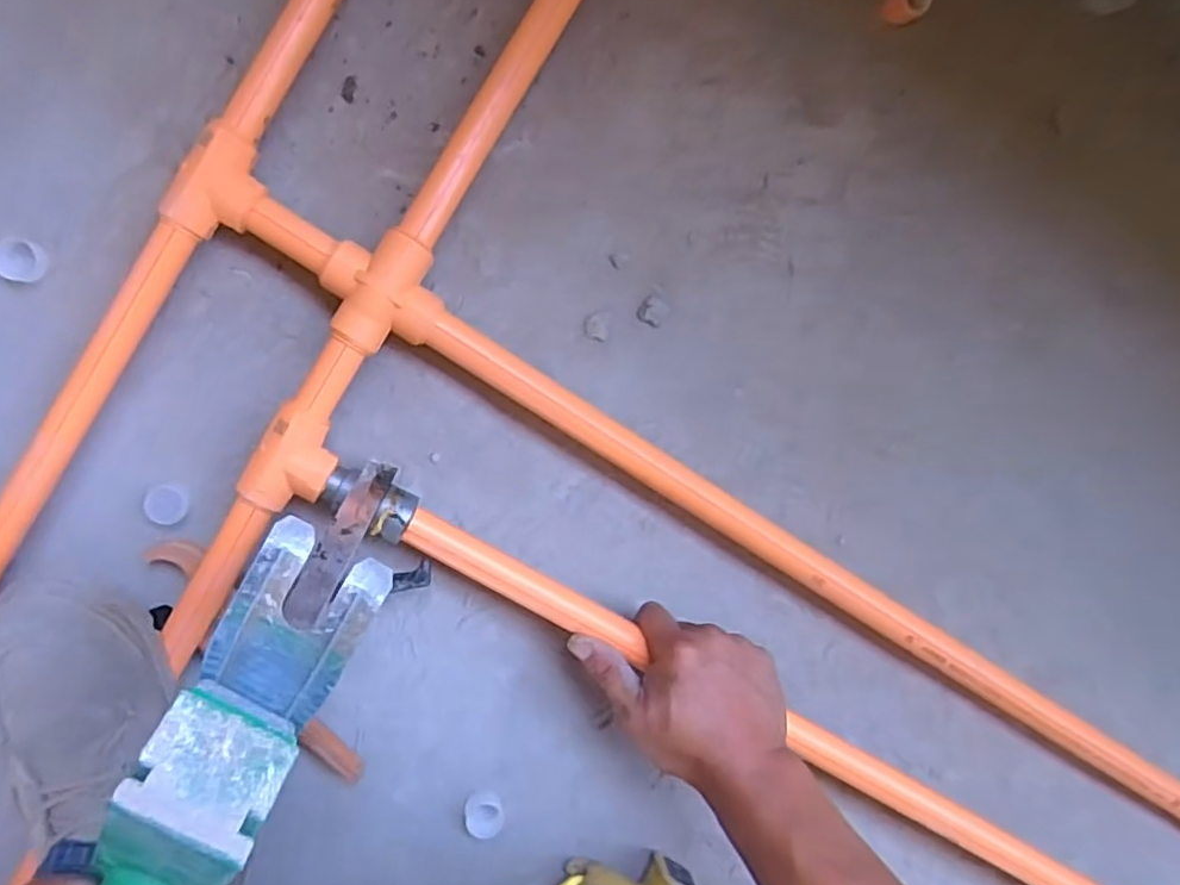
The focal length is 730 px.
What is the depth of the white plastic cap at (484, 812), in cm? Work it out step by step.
Edge pixels: (483, 791), (483, 840)
Physical size ≈ 3.7 cm
Apparent size = 840 - 791 = 49 px
Depth = focal length * physical size / apparent size = 730 * 3.7 / 49 = 55.1 cm
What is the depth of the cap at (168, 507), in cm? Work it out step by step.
Edge pixels: (142, 505), (189, 505)
Physical size ≈ 3.2 cm
Apparent size = 189 - 142 = 47 px
Depth = focal length * physical size / apparent size = 730 * 3.2 / 47 = 49.7 cm
